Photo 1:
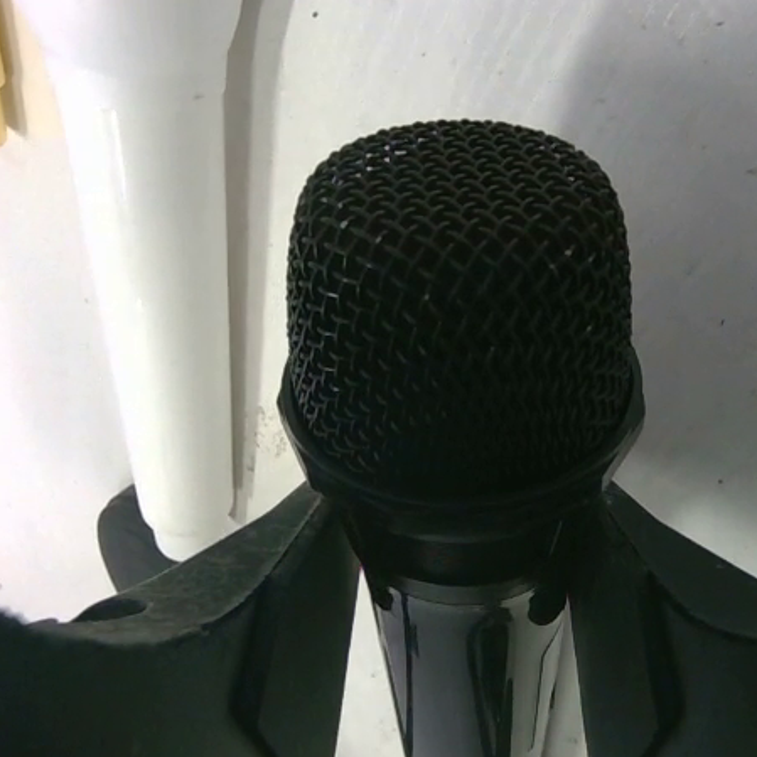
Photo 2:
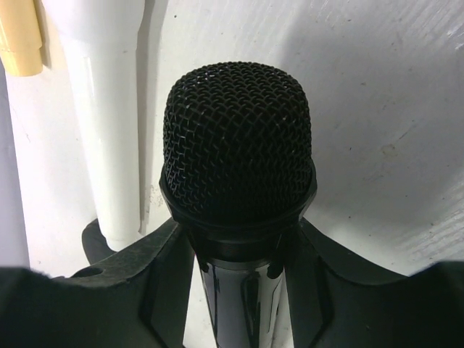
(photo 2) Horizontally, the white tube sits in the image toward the left.
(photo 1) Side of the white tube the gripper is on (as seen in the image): right
